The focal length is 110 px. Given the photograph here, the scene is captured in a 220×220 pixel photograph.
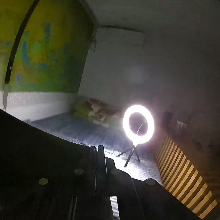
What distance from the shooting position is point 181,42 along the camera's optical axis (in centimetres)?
138.7

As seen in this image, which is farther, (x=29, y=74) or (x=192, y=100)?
(x=192, y=100)

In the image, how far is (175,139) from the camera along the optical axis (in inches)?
31.65

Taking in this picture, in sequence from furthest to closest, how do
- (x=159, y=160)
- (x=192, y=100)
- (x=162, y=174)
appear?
(x=192, y=100), (x=159, y=160), (x=162, y=174)

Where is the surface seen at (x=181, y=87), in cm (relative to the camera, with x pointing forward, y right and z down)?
(142.6, 104.1, -34.0)

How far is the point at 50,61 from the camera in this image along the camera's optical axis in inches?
44.89

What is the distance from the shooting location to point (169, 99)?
1.50 metres

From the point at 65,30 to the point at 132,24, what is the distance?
107.6 centimetres

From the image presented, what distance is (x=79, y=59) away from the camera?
1627mm

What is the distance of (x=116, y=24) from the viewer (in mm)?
1584

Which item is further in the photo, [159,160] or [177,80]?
[177,80]

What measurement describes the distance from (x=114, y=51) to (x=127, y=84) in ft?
1.93

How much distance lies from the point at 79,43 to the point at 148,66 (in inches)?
42.49

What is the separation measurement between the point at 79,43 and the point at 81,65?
373 millimetres

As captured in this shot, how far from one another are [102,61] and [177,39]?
1352mm

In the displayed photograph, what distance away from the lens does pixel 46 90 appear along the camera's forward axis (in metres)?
1.23

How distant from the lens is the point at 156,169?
2.490 ft

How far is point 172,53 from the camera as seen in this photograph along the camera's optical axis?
145.8 cm

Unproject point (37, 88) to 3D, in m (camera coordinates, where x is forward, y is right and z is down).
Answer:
(1.090, -0.795, -0.260)

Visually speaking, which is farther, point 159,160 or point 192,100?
point 192,100

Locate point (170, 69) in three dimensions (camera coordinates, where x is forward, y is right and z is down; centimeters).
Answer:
(148.7, 91.1, -61.4)

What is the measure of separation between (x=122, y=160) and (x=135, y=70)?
1.31 m

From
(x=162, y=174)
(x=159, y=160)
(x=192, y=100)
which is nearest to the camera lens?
(x=162, y=174)
